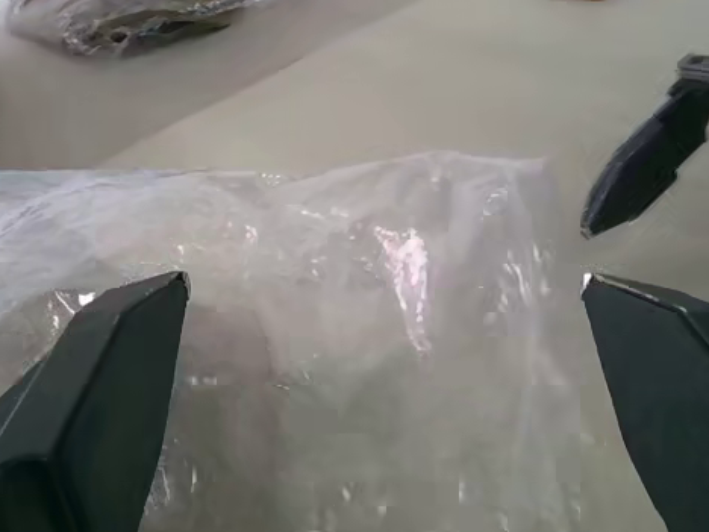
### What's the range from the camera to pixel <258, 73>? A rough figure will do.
15 inches from the camera.

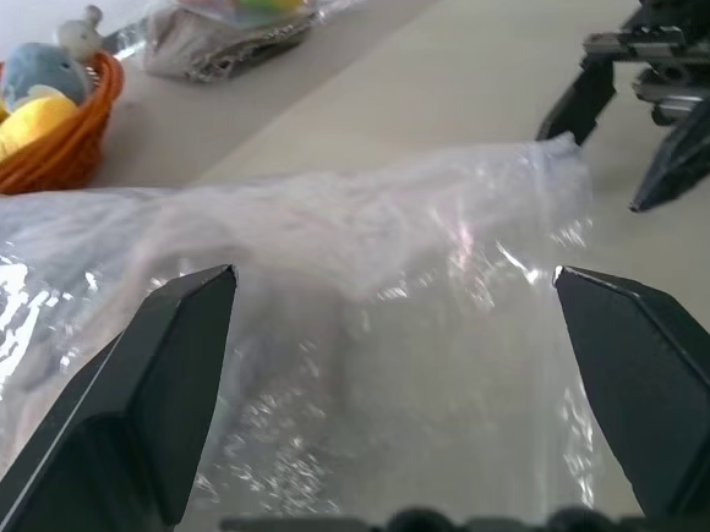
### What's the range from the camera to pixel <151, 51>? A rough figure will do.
19 inches from the camera.

